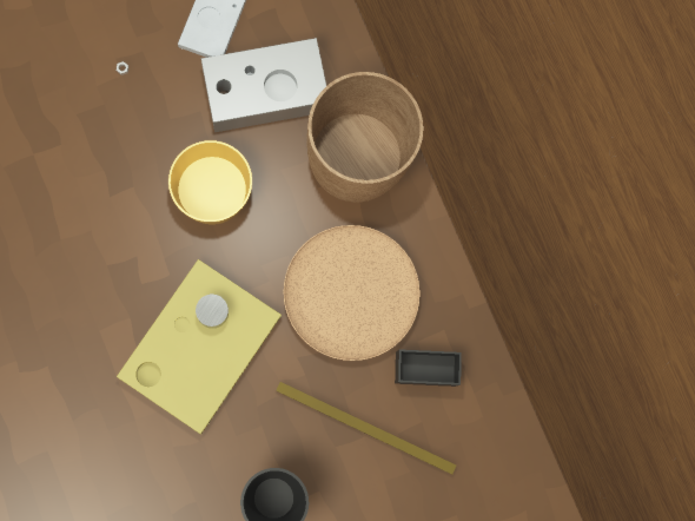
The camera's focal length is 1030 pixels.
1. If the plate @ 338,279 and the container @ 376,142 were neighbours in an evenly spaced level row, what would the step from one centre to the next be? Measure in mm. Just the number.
163
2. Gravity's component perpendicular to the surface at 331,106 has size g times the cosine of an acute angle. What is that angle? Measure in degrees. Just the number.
86
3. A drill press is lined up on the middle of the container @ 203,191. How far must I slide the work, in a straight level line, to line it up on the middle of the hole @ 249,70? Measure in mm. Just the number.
139
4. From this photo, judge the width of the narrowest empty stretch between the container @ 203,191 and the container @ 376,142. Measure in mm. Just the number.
67
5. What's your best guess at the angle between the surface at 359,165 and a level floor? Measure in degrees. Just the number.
0
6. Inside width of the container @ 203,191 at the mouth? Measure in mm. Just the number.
89
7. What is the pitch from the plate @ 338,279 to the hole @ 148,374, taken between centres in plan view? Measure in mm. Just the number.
246
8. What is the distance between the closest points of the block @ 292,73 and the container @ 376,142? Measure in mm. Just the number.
5
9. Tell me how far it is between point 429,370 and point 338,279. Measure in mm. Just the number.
146
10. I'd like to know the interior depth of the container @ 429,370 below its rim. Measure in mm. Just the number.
29
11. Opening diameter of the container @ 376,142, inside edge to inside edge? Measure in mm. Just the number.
116
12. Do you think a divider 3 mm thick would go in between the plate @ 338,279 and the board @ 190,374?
yep
